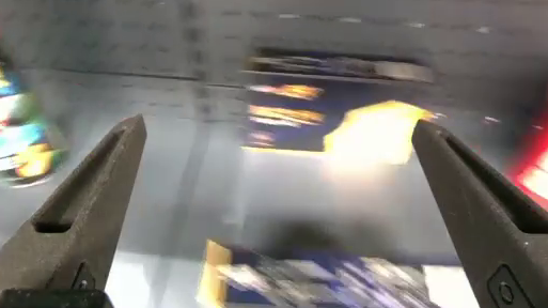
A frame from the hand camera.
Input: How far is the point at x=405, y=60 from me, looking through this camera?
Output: Looks like 316mm.
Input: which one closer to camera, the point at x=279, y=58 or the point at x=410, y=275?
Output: The point at x=410, y=275 is nearer.
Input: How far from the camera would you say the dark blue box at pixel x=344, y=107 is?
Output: Estimated at 314mm.
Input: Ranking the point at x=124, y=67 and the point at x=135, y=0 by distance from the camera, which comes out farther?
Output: The point at x=124, y=67 is further.
